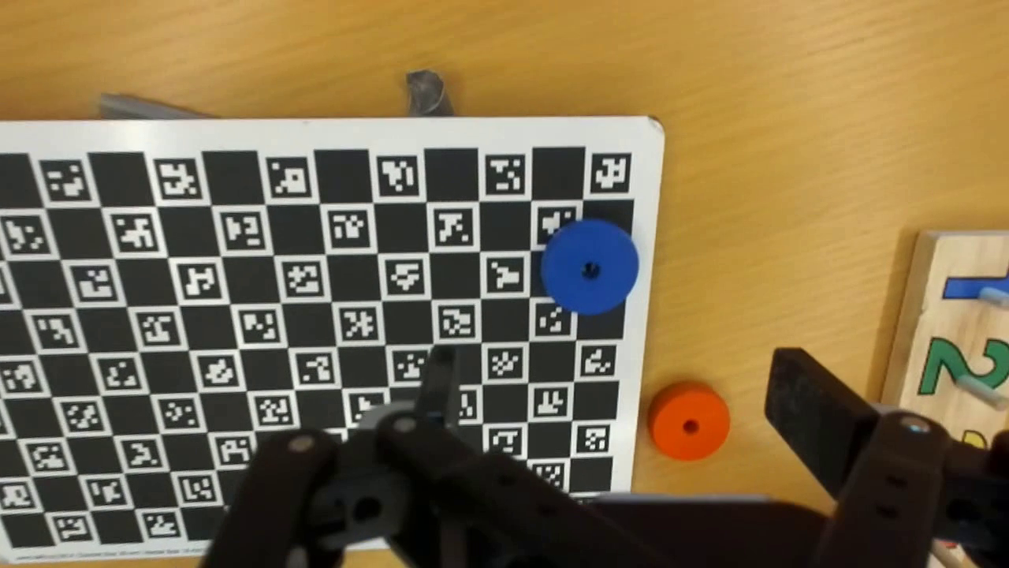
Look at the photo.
Prompt: How wide do my fingers need to spread to hold the blue disc? Roughly is fine.
Response: 4cm

Prompt: Tell me how far into the scene the blue disc sits, measured from the camera. Roughly is fine.
Response: 22cm

Prompt: For this image, determine the depth of the checkered board. Roughly is fine.
Response: 22cm

